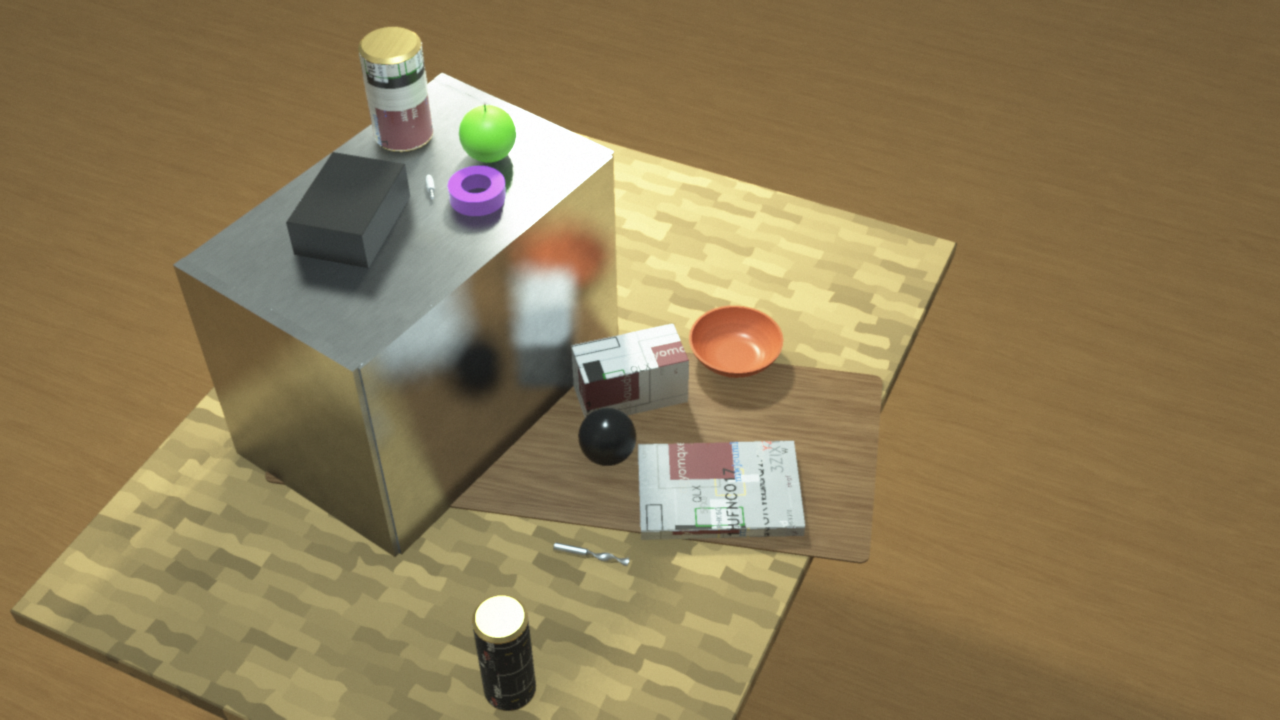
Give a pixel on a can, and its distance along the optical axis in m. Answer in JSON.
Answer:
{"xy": [504, 652], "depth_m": 1.323}

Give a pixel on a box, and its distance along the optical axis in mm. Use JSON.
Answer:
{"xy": [631, 371], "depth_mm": 1620}

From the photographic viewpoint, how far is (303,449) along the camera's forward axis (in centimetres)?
150.8

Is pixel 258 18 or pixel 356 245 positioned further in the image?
pixel 258 18

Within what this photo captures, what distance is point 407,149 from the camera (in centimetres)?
154.0

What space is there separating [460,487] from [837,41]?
2331 millimetres

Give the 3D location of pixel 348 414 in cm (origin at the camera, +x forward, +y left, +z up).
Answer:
(138.3, 28.7, -5.4)

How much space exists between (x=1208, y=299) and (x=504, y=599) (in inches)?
82.48

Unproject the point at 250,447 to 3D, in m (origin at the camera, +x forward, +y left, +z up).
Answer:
(1.601, 0.444, -0.100)

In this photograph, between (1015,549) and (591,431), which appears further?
(1015,549)

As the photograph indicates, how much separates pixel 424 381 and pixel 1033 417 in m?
1.619

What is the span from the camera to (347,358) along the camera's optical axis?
133.1cm

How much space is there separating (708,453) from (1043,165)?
192.0 centimetres

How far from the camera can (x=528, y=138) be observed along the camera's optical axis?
5.123 ft

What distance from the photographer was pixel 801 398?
5.536 feet

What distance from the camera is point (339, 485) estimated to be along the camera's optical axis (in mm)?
1508

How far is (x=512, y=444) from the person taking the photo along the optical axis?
1.639 meters

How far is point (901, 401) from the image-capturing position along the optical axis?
8.998 feet

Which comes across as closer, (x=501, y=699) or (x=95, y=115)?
(x=501, y=699)
